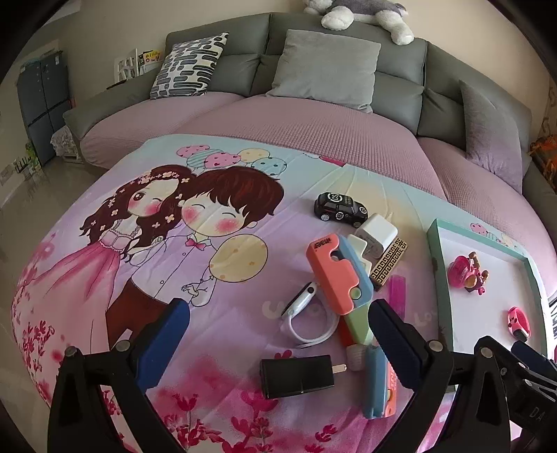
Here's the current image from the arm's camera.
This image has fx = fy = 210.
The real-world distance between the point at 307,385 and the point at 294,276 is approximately 116 mm.
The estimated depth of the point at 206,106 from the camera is 669 mm.
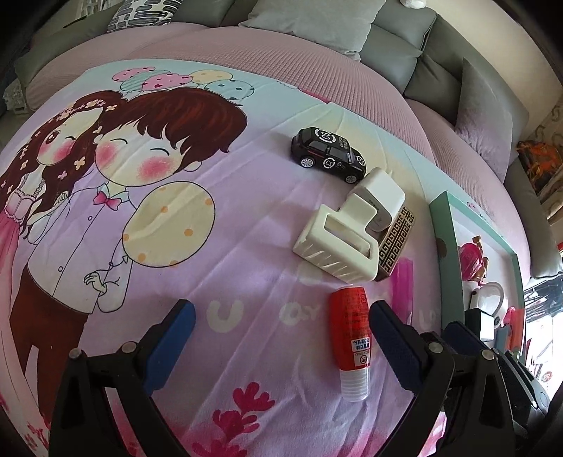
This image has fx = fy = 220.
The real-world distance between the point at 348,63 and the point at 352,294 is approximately 612 mm.
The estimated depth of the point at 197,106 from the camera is 172 mm.
